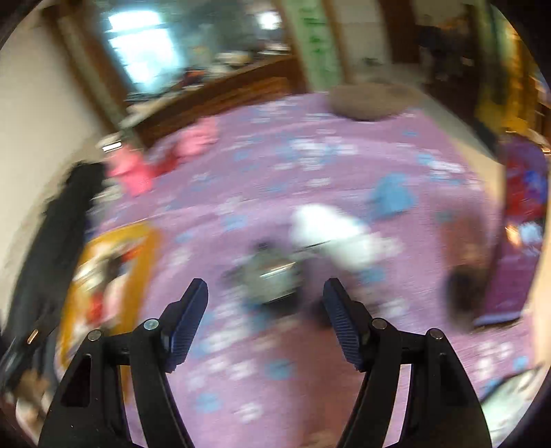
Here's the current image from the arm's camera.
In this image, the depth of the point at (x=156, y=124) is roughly 116 cm.
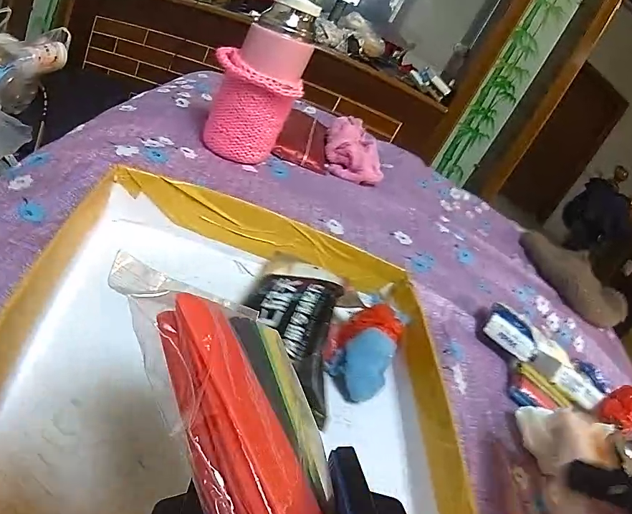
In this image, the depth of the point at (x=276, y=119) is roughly 44 cm.
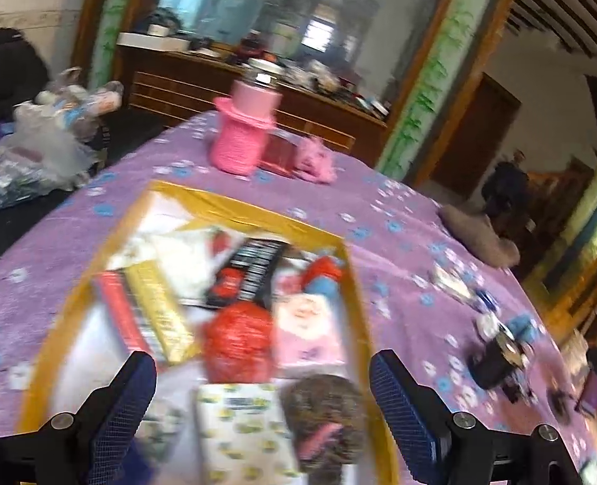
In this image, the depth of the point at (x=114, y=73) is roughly 113 cm.
